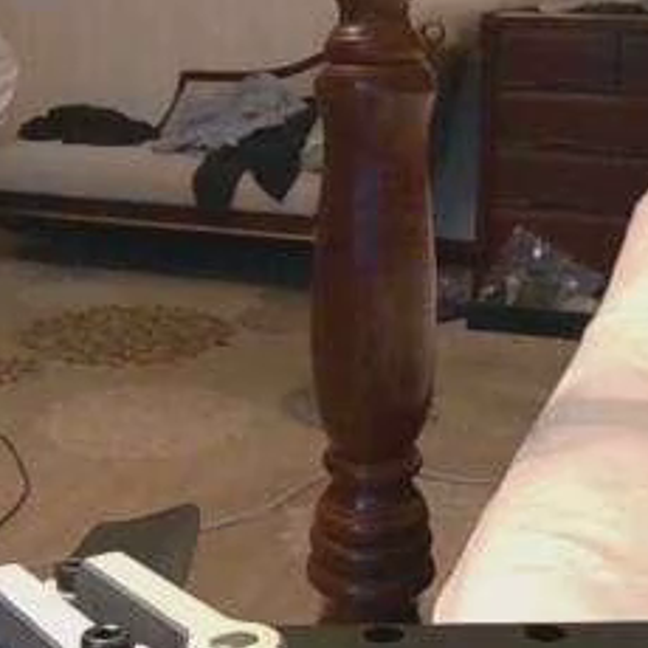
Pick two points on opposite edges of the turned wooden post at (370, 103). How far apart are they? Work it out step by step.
Actual size ≈ 8.5 cm
Opposite edges: (319, 103), (432, 104)
Size in pixels = √((432 - 319)² + (104 - 103)²) = 113 px
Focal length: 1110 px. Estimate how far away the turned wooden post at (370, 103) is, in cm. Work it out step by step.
Distance from the camera = focal length · actual size / size in pixels = 1110 · 8.5 / 113 = 83.5 cm
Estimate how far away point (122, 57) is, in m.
4.213
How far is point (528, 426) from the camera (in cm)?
248.8
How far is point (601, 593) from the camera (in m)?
0.477
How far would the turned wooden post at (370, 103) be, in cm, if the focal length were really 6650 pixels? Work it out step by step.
Distance from the camera = focal length · actual size / size in pixels = 6650 · 8.5 / 113 = 500.2 cm
